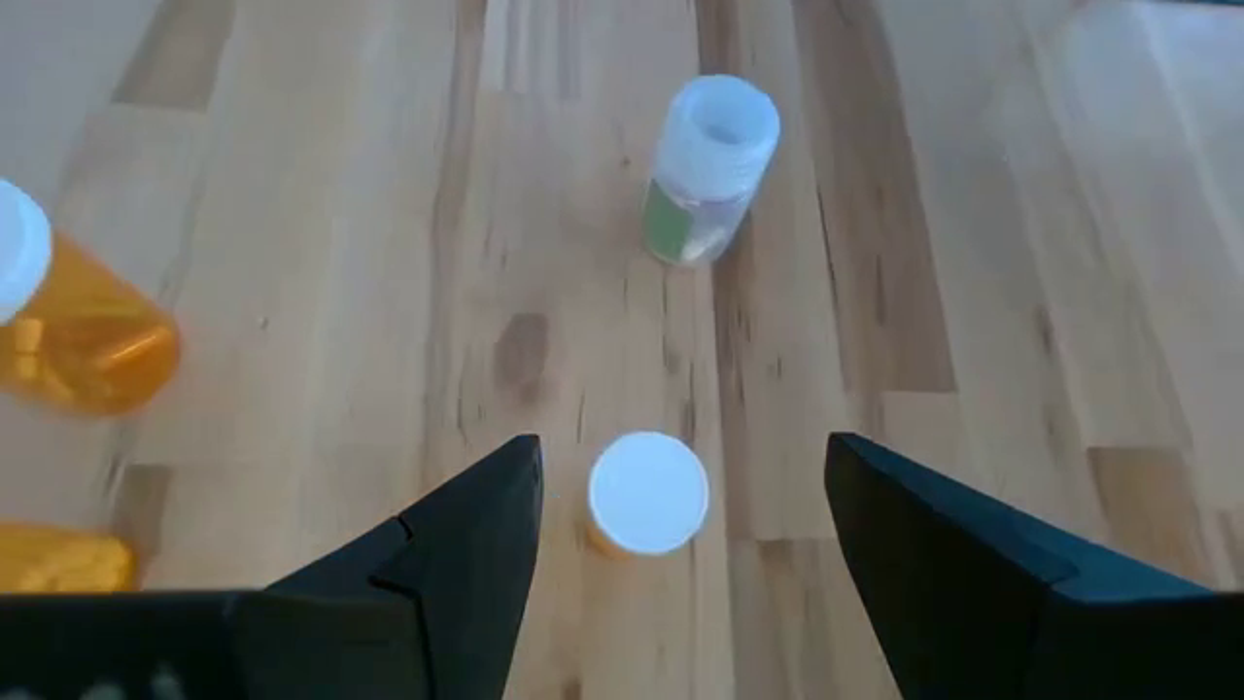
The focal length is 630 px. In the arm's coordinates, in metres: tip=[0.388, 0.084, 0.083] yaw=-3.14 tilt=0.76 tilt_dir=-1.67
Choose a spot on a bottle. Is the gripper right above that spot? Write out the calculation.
Bottle: pixel (724, 125)
Where the gripper would land: (666, 491)
Error right in the image ≈ 0.017 m
Error up in the image ≈ 0.101 m
Image right, in the arm's axes = (cos(yaw), sin(yaw)) = (cos(-3.14), sin(-3.14)) = (-1.000, -0.002)
Image up, in the arm's axes = (-sin(yaw), cos(yaw)) = (0.002, -1.000)
Move = error right * image right + error up * image up = 0.017 * (-1.000, -0.002) + 0.101 * (0.002, -1.000) = (-0.017, -0.101) m
Target = tip + move = (0.388, 0.084) + (-0.017, -0.101) = (0.371, -0.017) m
Length of the move = sqrt((-0.017)^2 + (-0.101)^2) = 0.102 m
Lined up (within 0.02 m)? 0.102 >= 0.02, so no
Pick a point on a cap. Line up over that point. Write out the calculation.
Cap: pixel (650, 479)
Where the gripper would land: (666, 491)
Error right in the image ≈ -0.004 m
Error up in the image ≈ 0.003 m
Image right, in the arm's axes = (cos(yaw), sin(yaw)) = (cos(-3.14), sin(-3.14)) = (-1.000, -0.002)
Image up, in the arm's axes = (-sin(yaw), cos(yaw)) = (0.002, -1.000)
Move = error right * image right + error up * image up = -0.004 * (-1.000, -0.002) + 0.003 * (0.002, -1.000) = (0.004, -0.003) m
Target = tip + move = (0.388, 0.084) + (0.004, -0.003) = (0.392, 0.081) m
Length of the move = sqrt(0.004^2 + (-0.003)^2) = 0.005 m
Lined up already (within 0.02 m)? 0.005 < 0.02, so yes
